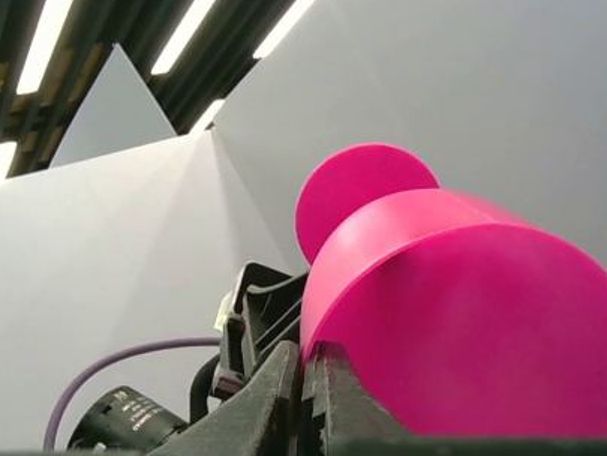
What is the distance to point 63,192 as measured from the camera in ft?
3.299

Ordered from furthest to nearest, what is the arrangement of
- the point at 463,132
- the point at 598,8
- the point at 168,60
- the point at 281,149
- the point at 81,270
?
1. the point at 168,60
2. the point at 281,149
3. the point at 81,270
4. the point at 463,132
5. the point at 598,8

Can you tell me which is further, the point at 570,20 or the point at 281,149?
the point at 281,149

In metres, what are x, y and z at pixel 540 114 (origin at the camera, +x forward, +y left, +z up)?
(0.792, -0.319, 0.152)

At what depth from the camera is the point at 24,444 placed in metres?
0.827

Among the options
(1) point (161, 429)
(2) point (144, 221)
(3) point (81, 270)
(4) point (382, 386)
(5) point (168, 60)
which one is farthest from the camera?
(5) point (168, 60)

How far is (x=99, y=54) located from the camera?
2.996 m

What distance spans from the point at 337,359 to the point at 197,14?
314.9 cm

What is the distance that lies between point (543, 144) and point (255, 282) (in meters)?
0.569

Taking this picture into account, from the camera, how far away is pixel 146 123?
52.54 inches

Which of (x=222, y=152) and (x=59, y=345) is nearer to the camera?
(x=59, y=345)

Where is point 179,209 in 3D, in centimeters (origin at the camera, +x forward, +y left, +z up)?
(111.6, 22.9, 3.3)

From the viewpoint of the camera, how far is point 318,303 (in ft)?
0.462

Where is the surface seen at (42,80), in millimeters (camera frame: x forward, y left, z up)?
(2976, 1252, 704)

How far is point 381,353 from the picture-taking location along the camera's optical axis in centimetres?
17.1

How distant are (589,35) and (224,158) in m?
0.719

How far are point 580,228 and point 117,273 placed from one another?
0.726 metres

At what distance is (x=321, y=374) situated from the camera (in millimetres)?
111

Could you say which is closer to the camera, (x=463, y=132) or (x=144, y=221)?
(x=463, y=132)

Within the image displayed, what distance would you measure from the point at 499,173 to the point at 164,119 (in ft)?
2.441

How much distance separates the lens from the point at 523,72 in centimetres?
79.5

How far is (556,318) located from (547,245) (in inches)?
0.80

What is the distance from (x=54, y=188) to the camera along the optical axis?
1.000 meters
